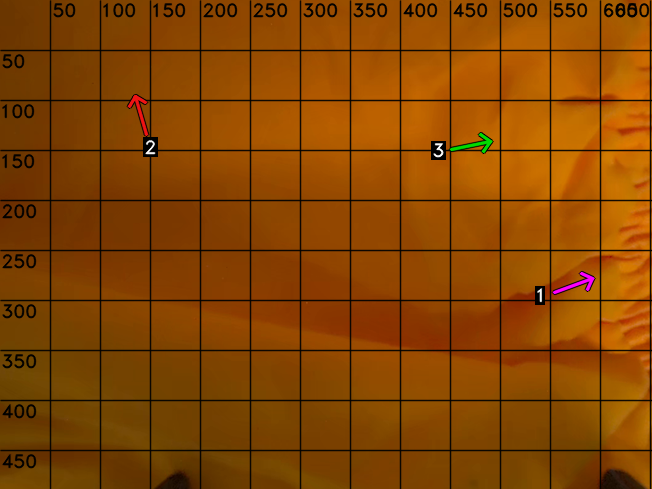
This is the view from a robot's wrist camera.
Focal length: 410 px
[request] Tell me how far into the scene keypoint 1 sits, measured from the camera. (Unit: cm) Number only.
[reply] 10.0
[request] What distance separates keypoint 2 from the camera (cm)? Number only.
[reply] 9.9
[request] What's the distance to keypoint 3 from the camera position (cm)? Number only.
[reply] 9.4
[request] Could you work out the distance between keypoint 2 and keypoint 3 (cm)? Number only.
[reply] 8.0
